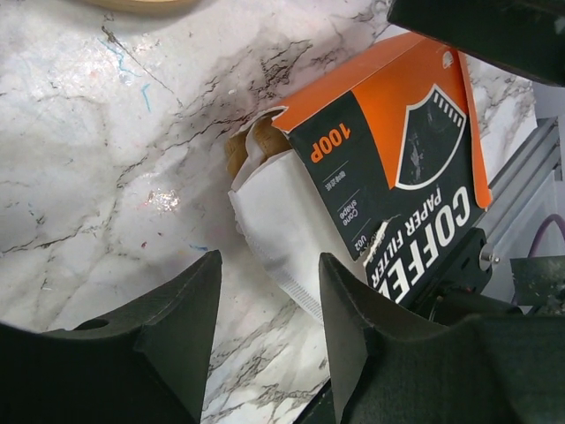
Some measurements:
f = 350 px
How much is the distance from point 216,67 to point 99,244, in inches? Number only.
4.0
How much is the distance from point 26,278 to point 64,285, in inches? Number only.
0.5
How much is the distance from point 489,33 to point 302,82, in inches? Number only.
4.0
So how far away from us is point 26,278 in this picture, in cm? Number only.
13.9
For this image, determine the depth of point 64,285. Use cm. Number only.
14.7
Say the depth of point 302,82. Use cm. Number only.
20.5
